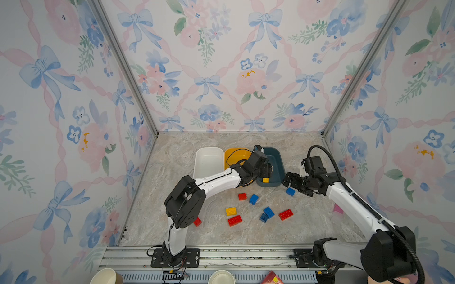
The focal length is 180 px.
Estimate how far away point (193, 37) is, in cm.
82.0
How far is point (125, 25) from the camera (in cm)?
77.3
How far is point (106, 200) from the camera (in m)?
0.768
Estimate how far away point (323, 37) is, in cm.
81.7
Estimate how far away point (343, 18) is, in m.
0.759
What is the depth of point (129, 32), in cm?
79.5
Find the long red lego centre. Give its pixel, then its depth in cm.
(232, 222), 83.8 cm
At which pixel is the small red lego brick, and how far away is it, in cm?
(242, 197), 93.7 cm
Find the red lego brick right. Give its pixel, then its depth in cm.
(288, 213), 86.2 cm
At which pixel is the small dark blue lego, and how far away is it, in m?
(264, 218), 0.852 m
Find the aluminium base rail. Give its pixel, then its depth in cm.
(247, 264), 74.2 cm
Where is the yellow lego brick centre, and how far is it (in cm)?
(231, 211), 88.2 cm
